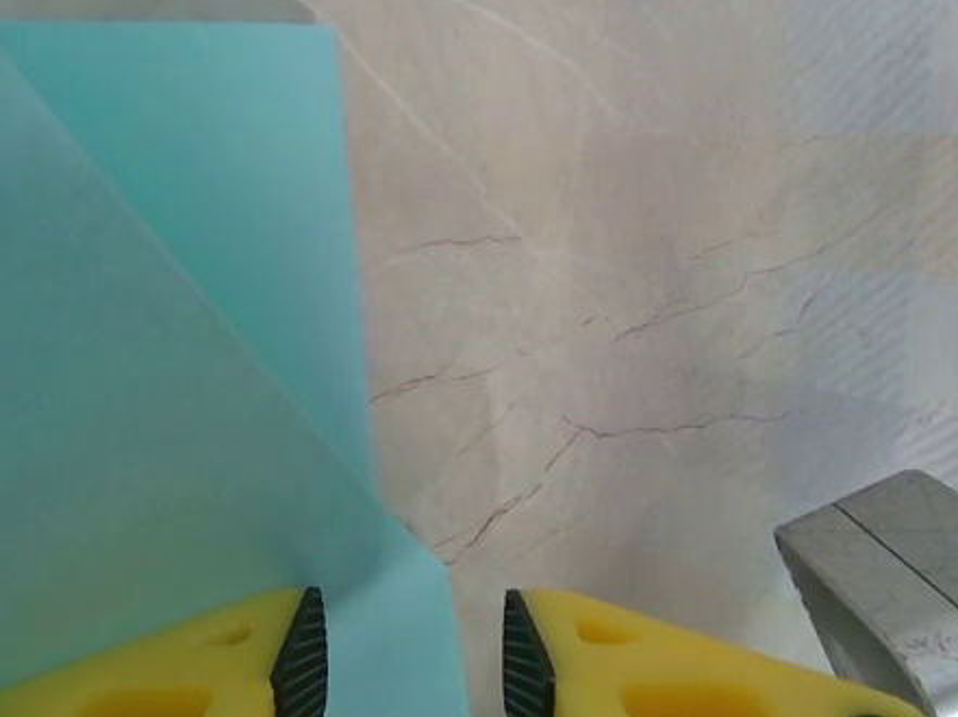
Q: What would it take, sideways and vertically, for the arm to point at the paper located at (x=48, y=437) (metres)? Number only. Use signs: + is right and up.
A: (-0.032, +0.030)
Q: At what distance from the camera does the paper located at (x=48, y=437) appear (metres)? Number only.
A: 0.074
